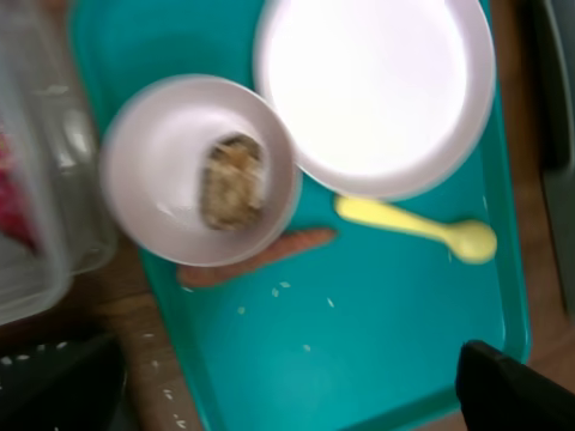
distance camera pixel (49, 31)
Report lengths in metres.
Approx. 0.256 m.
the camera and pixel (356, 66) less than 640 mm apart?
Yes.
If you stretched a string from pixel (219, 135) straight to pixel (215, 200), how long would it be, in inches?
Approx. 1.8 in.
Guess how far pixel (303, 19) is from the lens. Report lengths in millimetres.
Approx. 283 mm.
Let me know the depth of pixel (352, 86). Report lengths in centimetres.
Approx. 30.1 cm.
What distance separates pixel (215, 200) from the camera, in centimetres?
Approx. 27.4 cm.
